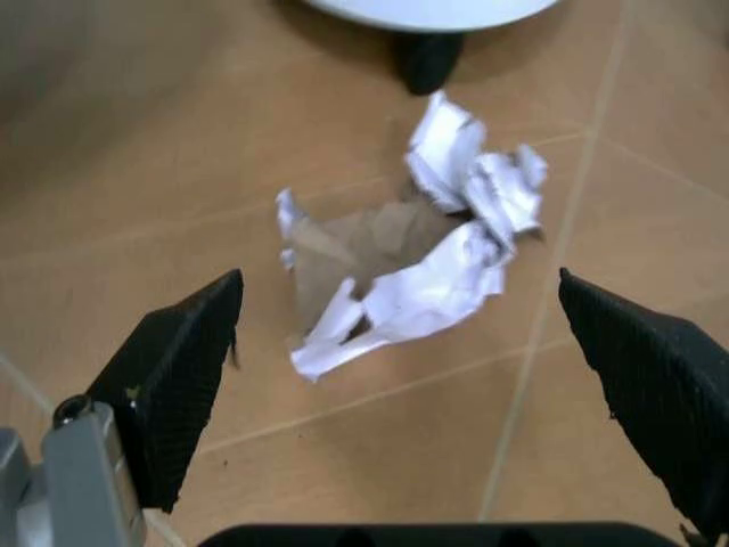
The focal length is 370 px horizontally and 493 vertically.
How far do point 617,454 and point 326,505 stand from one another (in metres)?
0.202

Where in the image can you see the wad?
[399,267]

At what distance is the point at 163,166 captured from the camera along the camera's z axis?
13.63 inches

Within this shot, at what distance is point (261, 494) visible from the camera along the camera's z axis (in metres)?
0.239

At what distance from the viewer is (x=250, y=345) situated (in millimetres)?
278

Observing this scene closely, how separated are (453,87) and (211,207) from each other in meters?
0.268

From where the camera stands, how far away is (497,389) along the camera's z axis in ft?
0.885

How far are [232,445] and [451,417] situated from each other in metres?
0.152

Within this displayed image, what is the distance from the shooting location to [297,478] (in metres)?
0.243

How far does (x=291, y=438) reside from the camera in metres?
0.253

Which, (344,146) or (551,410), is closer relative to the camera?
(551,410)

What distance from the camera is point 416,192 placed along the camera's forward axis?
0.338 metres

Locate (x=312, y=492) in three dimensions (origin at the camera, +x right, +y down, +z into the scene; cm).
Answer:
(-3.1, 10.4, 24.0)

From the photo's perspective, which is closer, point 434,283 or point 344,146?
point 434,283

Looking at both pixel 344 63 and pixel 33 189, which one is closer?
pixel 33 189

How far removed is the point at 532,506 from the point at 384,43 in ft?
1.235

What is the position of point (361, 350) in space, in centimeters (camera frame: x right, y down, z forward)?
(0.1, 3.9, 27.0)

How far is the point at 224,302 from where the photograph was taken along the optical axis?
0.324 ft
